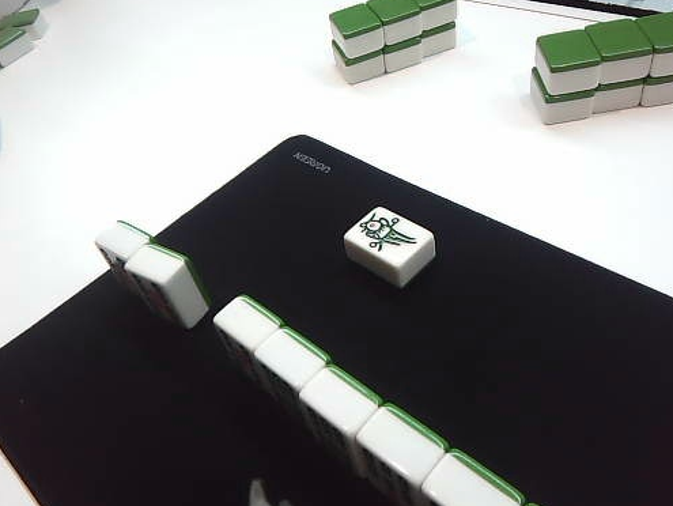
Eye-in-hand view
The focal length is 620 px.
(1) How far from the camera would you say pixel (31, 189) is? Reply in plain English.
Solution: Close to 496 mm.
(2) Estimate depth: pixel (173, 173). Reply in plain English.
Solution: Close to 479 mm.
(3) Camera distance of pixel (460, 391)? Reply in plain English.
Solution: It's about 303 mm away.
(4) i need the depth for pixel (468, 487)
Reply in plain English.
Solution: Somewhere near 226 mm.
